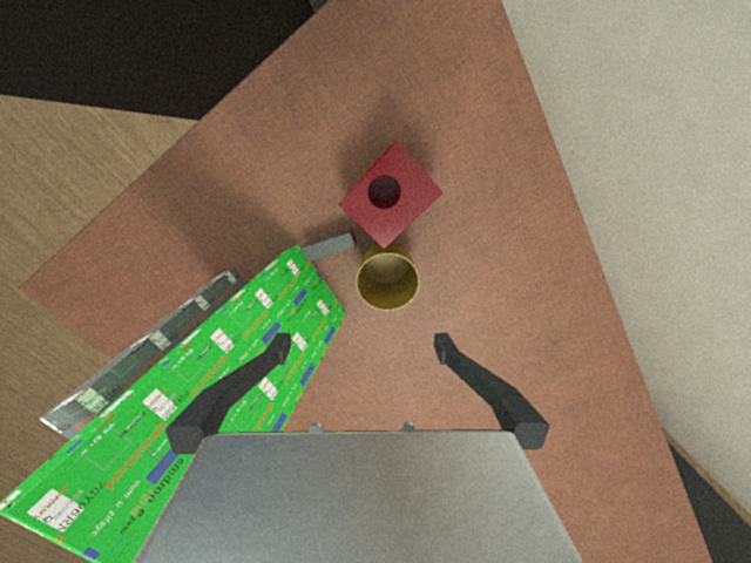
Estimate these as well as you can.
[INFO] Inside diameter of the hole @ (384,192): 29 millimeters
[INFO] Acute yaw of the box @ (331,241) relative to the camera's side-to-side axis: 18°
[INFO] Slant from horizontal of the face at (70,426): 0°
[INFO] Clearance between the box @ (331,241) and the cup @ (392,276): 13 millimeters
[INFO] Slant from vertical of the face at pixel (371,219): 90°
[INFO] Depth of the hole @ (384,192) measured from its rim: 32 millimeters
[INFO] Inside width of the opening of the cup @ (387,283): 61 millimeters
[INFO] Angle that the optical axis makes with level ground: 65°
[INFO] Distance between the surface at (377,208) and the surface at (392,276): 106 millimeters
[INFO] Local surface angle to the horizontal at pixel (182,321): 90°
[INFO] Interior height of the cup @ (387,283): 53 millimeters
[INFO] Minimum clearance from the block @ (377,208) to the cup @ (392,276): 4 millimeters
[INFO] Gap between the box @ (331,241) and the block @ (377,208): 20 millimeters
